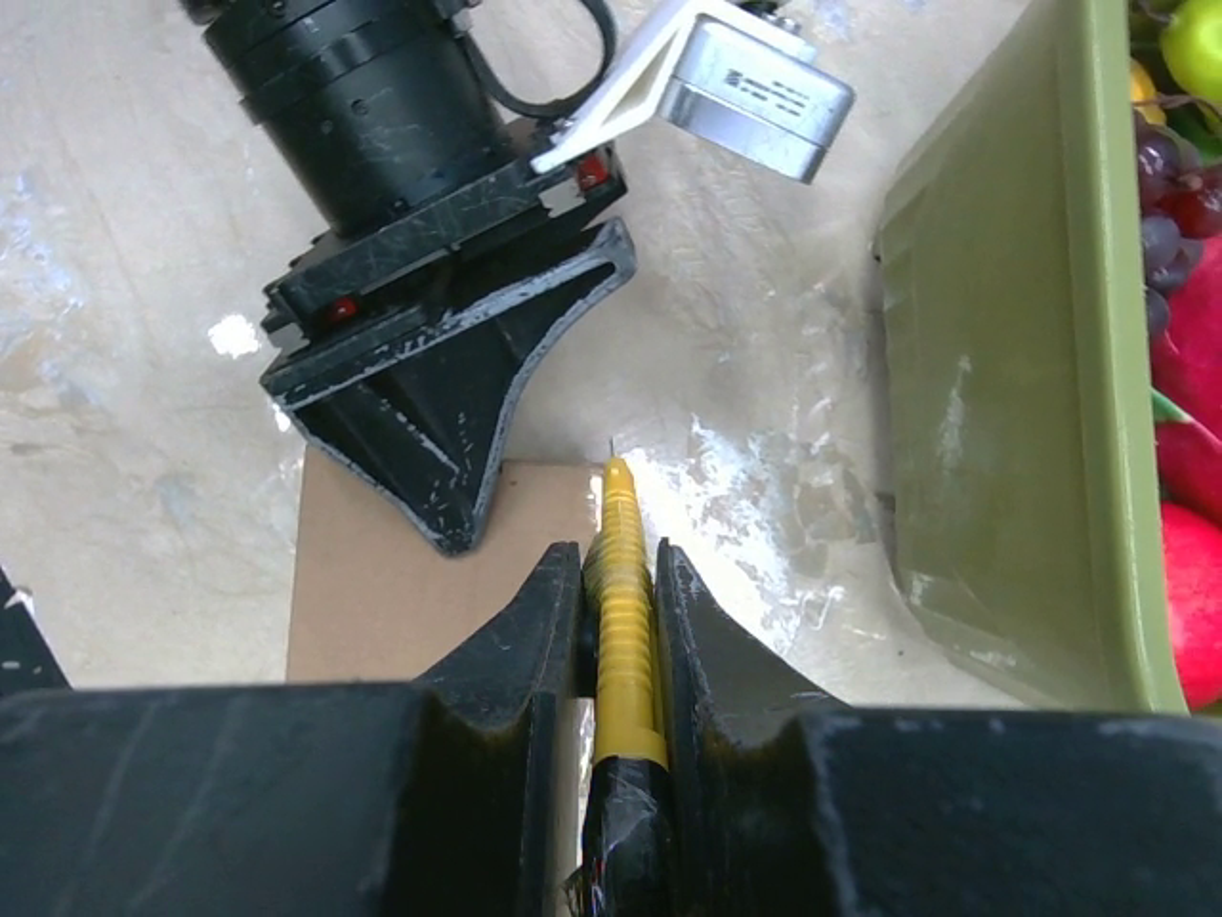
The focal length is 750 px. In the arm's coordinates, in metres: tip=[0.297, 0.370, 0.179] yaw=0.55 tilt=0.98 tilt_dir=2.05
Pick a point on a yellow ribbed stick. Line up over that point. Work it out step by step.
Yellow ribbed stick: at (625, 702)
Where the gripper would land: (619, 560)
Error right in the image ~ -0.002 m
Error up in the image ~ -0.017 m
Image right, in the arm's axes = (cos(yaw), sin(yaw)) = (cos(0.55), sin(0.55)) = (0.853, 0.523)
Image up, in the arm's axes = (-sin(yaw), cos(yaw)) = (-0.523, 0.853)
Move = error right * image right + error up * image up = -0.002 * (0.853, 0.523) + (-0.017) * (-0.523, 0.853) = (0.007, -0.016) m
Goal = tip + move = (0.297, 0.370) + (0.007, -0.016) = (0.304, 0.354) m
Distance to move = sqrt(0.007**2 + (-0.016)**2) = 0.017 m
Lined up before moving (within 0.02 m)? 0.017 < 0.02, so yes
